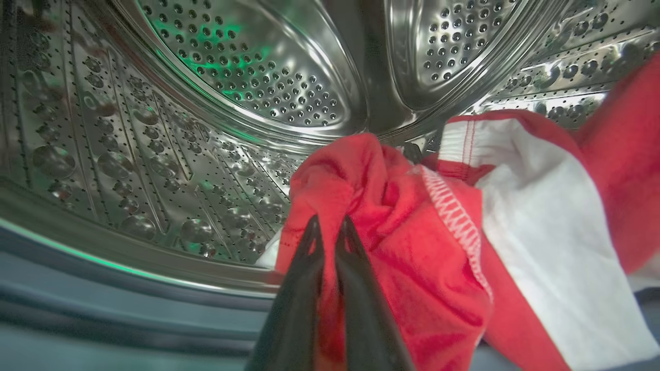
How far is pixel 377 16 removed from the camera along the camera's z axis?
0.280m

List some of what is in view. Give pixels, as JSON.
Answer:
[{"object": "drum", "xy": [258, 67]}, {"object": "clothes", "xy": [412, 247]}]
